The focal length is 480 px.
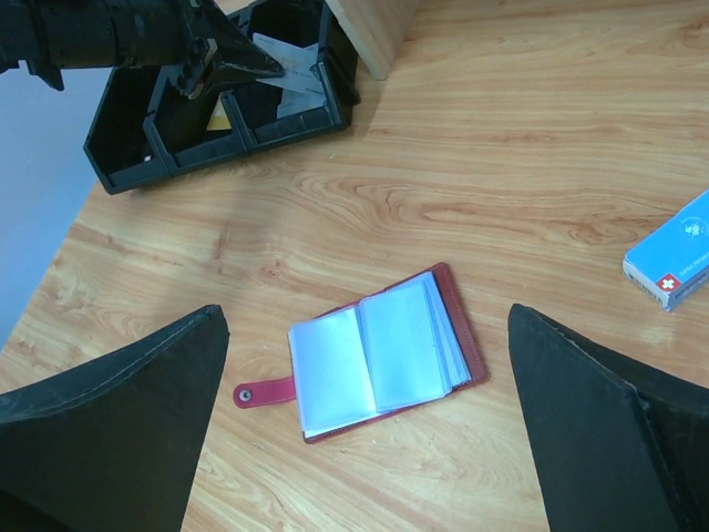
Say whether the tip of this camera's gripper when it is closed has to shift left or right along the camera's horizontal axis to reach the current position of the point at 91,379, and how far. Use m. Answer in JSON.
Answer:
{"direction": "left", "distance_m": 0.047}

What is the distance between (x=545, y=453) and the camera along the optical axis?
117 mm

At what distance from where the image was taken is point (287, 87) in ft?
1.684

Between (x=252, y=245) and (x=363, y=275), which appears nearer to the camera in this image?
(x=363, y=275)

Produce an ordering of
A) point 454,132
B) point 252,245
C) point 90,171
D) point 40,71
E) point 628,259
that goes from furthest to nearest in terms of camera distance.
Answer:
point 90,171
point 252,245
point 454,132
point 40,71
point 628,259

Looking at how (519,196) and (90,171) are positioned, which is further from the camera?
(90,171)

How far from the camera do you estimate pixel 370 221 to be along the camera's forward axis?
45.2 centimetres

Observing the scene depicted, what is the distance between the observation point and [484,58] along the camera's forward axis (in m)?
0.465

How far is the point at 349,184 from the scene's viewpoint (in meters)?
0.483

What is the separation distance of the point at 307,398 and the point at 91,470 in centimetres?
31.3

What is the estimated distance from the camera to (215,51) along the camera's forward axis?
41.8 centimetres

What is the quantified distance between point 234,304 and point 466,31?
0.373 metres

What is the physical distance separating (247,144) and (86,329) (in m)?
0.308

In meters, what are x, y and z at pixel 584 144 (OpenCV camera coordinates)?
(0.187, -0.099, 0.379)

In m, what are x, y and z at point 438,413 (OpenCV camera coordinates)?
(0.062, 0.109, 0.351)

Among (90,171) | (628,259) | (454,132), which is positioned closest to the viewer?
(628,259)

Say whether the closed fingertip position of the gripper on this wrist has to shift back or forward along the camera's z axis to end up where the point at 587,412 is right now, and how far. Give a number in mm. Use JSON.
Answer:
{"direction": "back", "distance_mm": 56}

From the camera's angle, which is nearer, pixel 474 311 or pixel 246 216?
pixel 474 311

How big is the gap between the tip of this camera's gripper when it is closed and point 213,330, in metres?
0.040

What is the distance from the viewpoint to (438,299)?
377 millimetres

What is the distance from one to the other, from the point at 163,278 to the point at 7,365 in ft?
0.924

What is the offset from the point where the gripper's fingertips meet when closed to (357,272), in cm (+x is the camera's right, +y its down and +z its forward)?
(0.5, -1.2, 28.6)

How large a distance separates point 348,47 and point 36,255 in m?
0.568

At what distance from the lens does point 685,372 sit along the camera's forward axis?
28.9 centimetres

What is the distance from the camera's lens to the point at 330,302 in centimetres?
43.7

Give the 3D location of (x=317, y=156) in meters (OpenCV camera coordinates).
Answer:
(-0.040, -0.120, 0.521)

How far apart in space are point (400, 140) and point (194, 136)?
0.961ft
